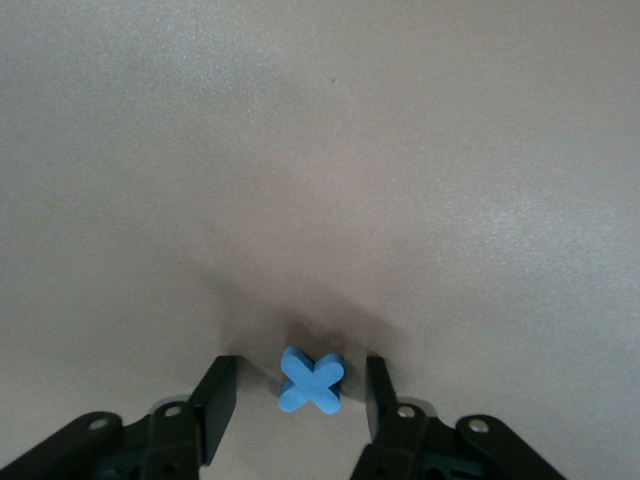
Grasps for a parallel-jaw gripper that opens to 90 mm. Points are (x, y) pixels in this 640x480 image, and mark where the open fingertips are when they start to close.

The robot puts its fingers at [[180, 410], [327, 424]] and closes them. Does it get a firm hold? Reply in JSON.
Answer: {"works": false, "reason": "slips"}

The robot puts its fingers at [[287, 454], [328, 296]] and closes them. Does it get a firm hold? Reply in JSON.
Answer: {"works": true}

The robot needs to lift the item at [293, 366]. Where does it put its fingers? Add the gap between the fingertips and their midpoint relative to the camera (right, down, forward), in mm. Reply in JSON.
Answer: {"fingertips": [[222, 372], [401, 389]], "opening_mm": 71, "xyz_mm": [-5, 53, 151]}

